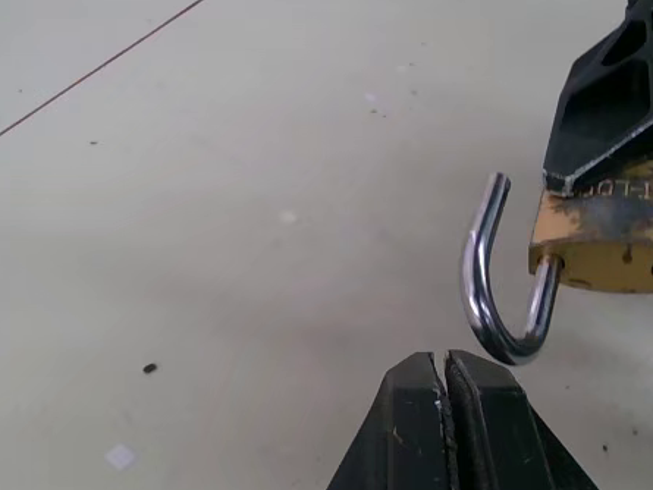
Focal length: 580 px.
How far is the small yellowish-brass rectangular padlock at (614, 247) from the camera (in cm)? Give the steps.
Real size: about 1.8 cm
Endpoints: (614, 176), (614, 291)
Apparent size = 291 - 176 = 115 px
Depth = focal length * real size / apparent size = 580 * 1.8 / 115 = 9.1 cm
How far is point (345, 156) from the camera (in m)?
0.21
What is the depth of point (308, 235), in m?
0.18
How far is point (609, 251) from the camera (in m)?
0.09
